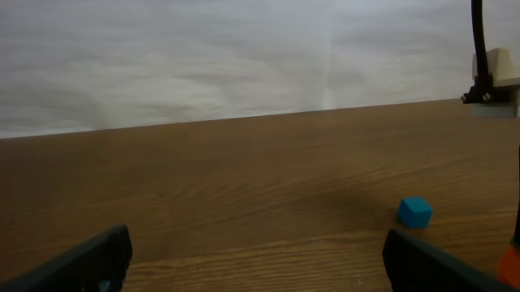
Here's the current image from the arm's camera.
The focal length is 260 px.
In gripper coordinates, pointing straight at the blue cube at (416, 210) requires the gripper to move down.
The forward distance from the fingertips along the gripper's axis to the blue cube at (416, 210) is 19 cm.
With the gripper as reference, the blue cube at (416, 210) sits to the right.
